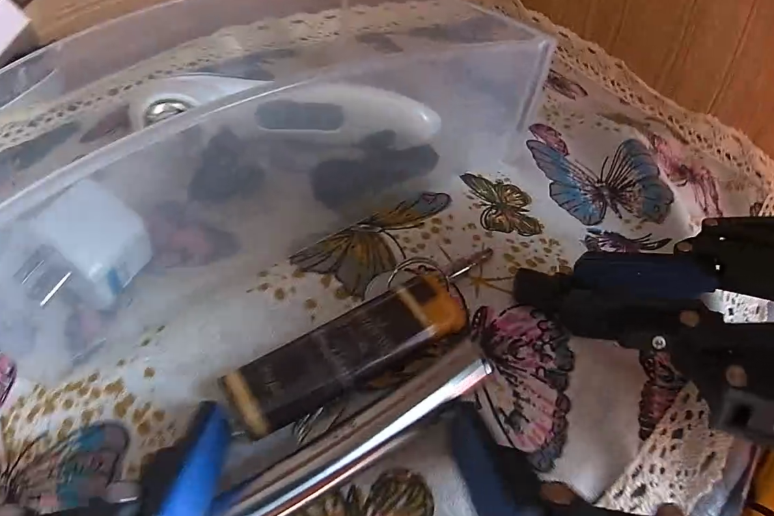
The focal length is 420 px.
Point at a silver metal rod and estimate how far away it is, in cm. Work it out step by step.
Position in the image: (383, 427)
Edges: (321, 436), (348, 478)
Span in the image = √((348 - 321)² + (478 - 436)²) = 50 px
Physical span ≈ 1.4 cm
Depth = focal length · physical span / span in the image = 420 · 1.4 / 50 = 11.8 cm
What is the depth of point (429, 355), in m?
0.127
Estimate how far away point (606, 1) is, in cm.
24.1
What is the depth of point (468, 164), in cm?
19.4
